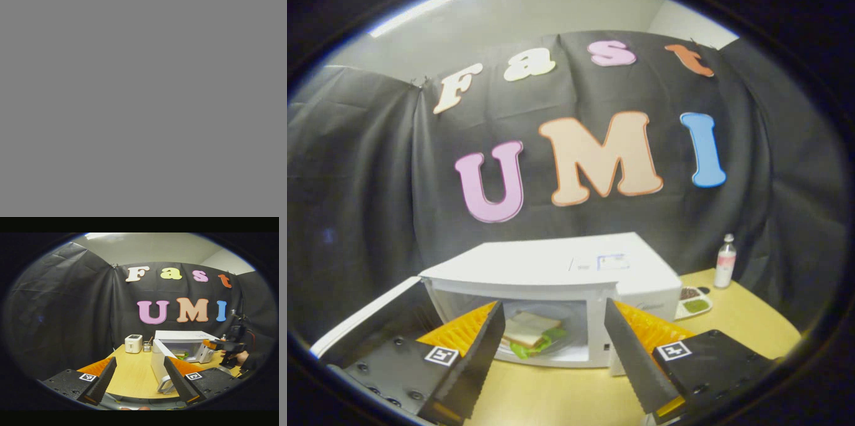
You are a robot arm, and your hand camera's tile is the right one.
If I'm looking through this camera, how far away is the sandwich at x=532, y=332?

31.8 cm.

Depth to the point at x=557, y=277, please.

26.5 cm.

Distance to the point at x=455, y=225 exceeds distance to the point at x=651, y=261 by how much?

40.9 cm.

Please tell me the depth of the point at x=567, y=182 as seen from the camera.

63.9 cm.

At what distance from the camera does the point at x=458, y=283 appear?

25.5 cm.

